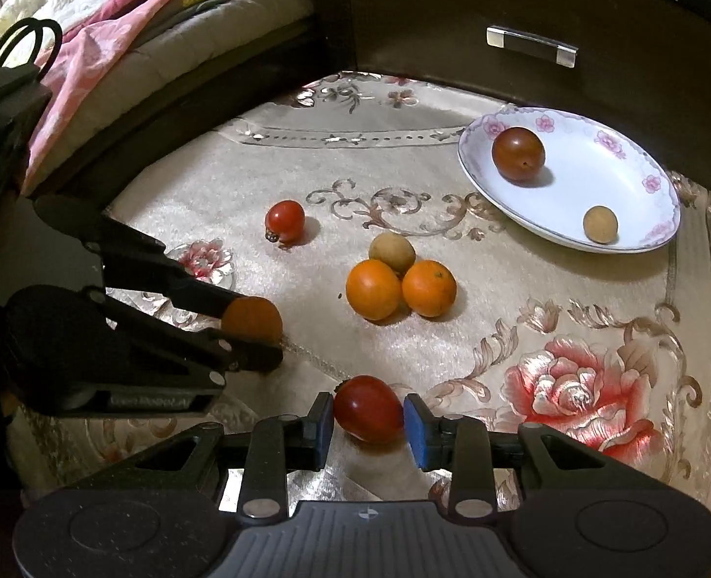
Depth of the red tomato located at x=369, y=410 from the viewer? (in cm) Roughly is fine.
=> Approximately 13 centimetres.
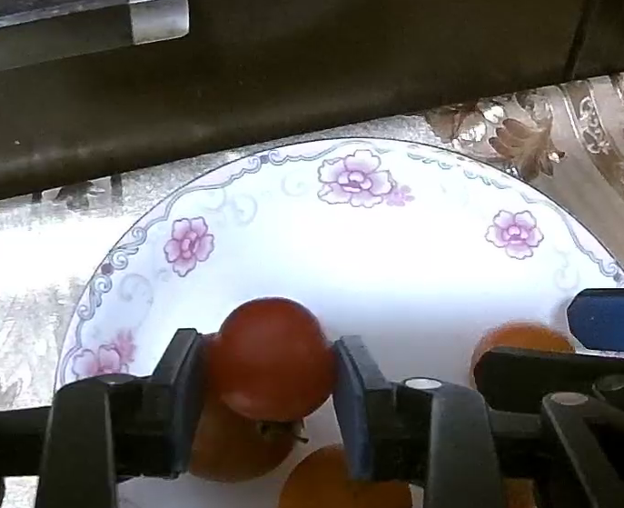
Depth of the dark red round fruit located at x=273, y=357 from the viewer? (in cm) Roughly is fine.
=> Approximately 14 centimetres.
